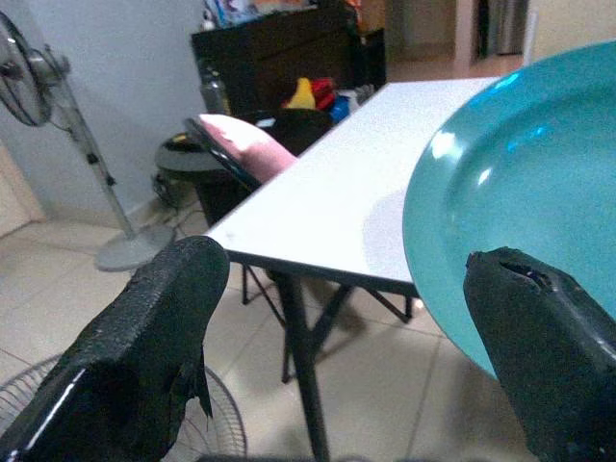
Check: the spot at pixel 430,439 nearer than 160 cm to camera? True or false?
true
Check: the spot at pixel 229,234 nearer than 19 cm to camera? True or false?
false
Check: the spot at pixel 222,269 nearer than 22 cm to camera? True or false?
true
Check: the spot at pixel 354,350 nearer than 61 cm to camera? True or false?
false
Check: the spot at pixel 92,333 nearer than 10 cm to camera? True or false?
true
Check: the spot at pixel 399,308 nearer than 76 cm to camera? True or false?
false
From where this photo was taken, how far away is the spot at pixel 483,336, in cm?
approx. 9.2 cm
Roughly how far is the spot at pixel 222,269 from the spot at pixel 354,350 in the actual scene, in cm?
approx. 97.1 cm
